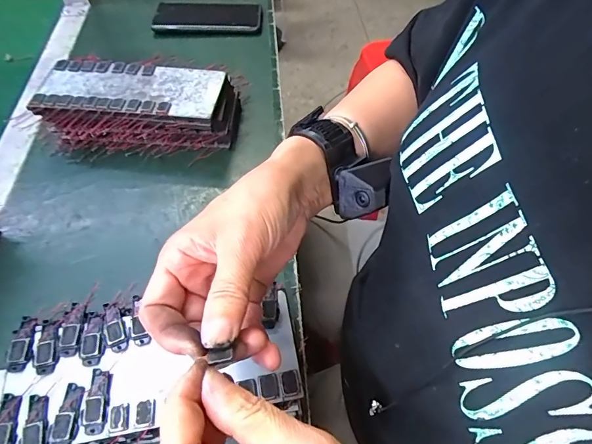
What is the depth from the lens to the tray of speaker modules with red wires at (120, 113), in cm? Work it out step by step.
Opposite edges: (28, 102), (239, 117)
Physical span parallel to the image plane ≈ 24.6 cm
Span in the image = √((239 − 28)² + (117 − 102)²) = 212 px
Focal length ≈ 390 px
Distance from the camera = focal length × physical span ÷ span in the image = 390 × 24.6 ÷ 212 = 45.3 cm
